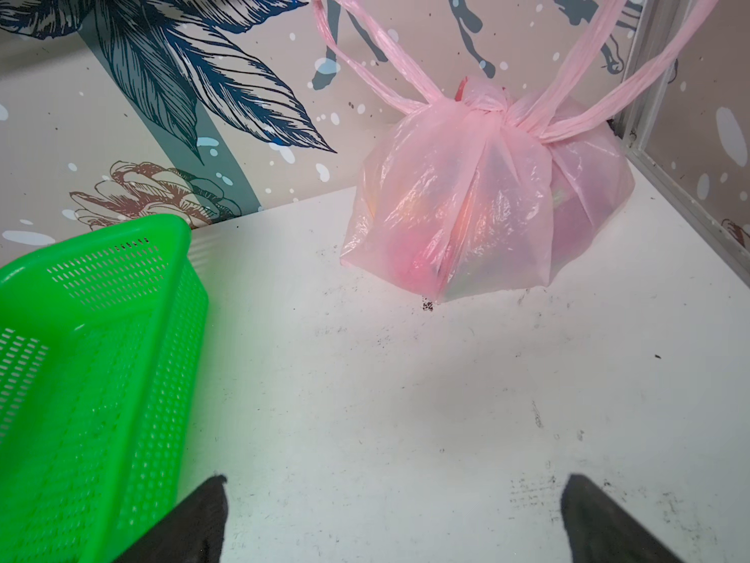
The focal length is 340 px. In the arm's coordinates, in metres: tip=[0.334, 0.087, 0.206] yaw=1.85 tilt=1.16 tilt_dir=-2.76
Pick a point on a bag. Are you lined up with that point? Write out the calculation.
Bag: at (494, 182)
Going straight down, the gripper lands at: (455, 552)
Gap right in the image: about 0.070 m
Gap up in the image: about 0.237 m
Image right, in the arm's axes = (cos(yaw), sin(yaw)) = (cos(1.85), sin(1.85)) = (-0.276, 0.961)
Image up, in the arm's axes = (-sin(yaw), cos(yaw)) = (-0.961, -0.276)
Move = gap right * image right + gap up * image up = 0.070 * (-0.276, 0.961) + 0.237 * (-0.961, -0.276) = (-0.247, 0.002) m
Goal = tip + move = (0.334, 0.087) + (-0.247, 0.002) = (0.087, 0.089) m
Distance to move = sqrt((-0.247)^2 + 0.002^2) = 0.247 m
Lined up (within 0.02 m)? 0.247 >= 0.02, so no
